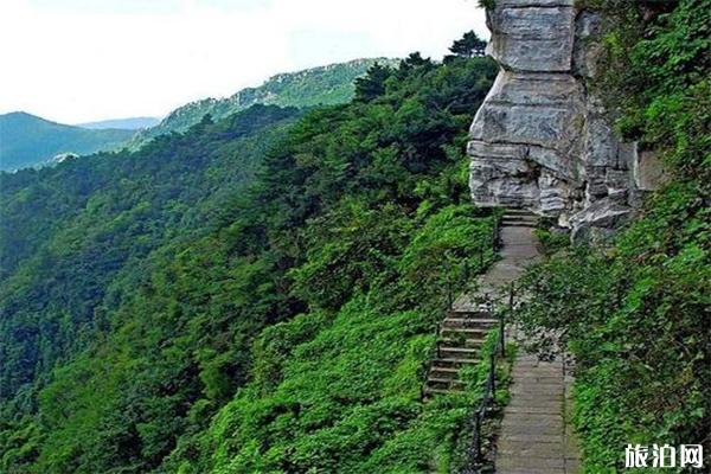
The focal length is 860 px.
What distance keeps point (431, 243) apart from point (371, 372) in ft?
17.2

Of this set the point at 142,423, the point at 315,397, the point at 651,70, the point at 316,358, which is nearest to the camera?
the point at 651,70

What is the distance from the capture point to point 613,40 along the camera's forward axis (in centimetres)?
1013

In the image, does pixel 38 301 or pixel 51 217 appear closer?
pixel 38 301

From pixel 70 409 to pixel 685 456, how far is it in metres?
28.7

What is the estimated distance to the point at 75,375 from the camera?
34.2 meters

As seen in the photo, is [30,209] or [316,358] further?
[30,209]

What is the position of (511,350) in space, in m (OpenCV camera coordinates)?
(2.16, 1.57, 11.87)

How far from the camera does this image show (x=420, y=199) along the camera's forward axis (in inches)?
936

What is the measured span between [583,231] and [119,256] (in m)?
48.7

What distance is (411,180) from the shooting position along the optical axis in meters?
23.8

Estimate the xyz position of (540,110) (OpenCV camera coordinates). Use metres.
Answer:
(2.48, -1.69, 11.45)

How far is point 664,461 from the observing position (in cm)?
604

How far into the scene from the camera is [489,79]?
27.2 metres

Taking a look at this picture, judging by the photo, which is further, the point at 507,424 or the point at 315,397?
the point at 315,397

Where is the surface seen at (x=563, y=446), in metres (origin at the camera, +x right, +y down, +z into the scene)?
(2.22, 2.23, 9.12)

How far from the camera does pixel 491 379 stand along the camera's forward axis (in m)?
10.1

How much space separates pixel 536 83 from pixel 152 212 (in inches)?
2048

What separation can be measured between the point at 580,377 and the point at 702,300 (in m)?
3.02

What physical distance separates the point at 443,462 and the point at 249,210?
20.1 m

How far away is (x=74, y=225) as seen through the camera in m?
65.7

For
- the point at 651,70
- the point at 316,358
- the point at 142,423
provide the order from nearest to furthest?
the point at 651,70 → the point at 316,358 → the point at 142,423

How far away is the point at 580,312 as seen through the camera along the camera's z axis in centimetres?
829
